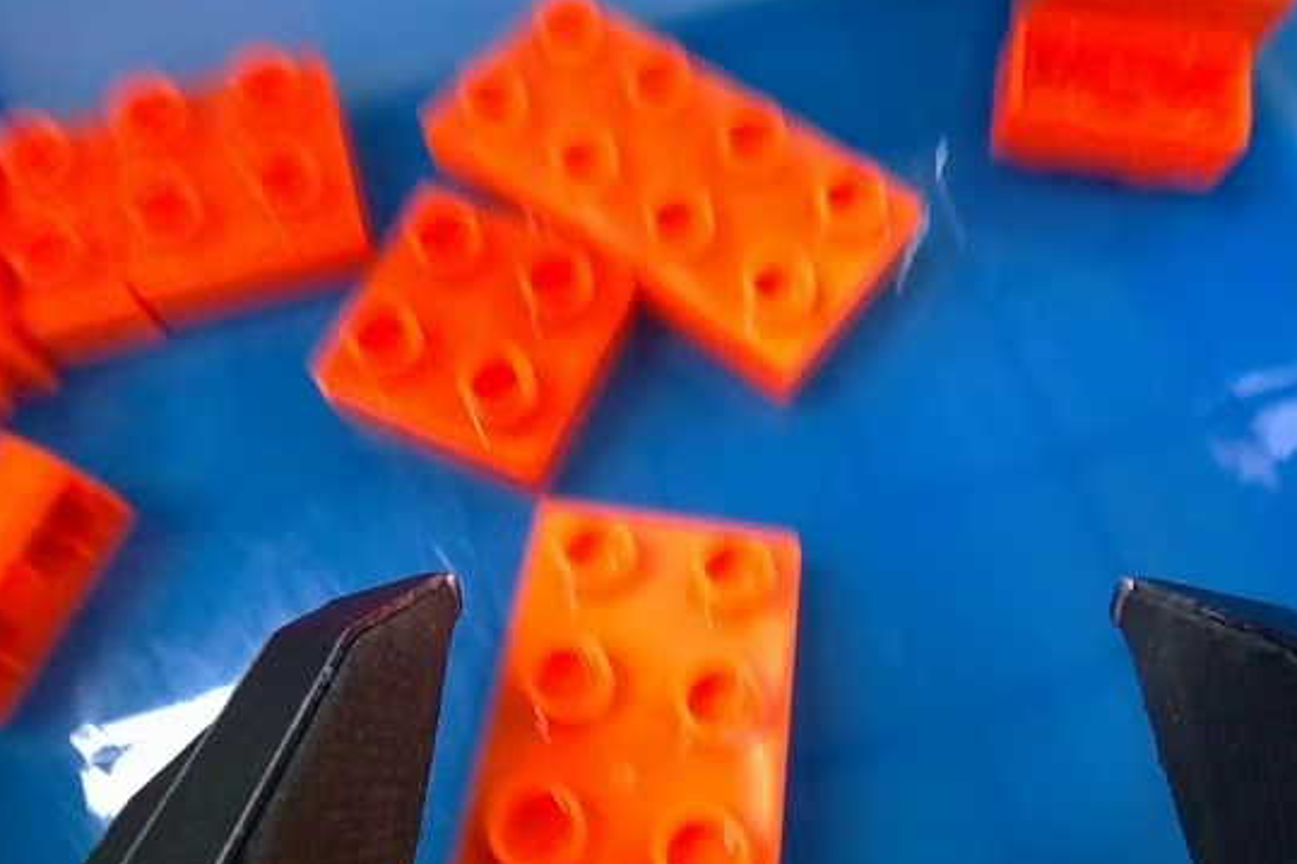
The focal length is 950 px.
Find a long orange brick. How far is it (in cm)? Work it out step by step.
Pixel: (612, 797)
Opposite edges: (473, 801), (780, 828)
Apparent size = √((780 − 473)² + (828 − 801)²) = 308 px
Real size ≈ 3.3 cm
Depth = focal length × real size ÷ apparent size = 950 × 3.3 ÷ 308 = 10.2 cm
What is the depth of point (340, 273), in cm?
13.7
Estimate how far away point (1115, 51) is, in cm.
14.4
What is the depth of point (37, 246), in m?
0.129
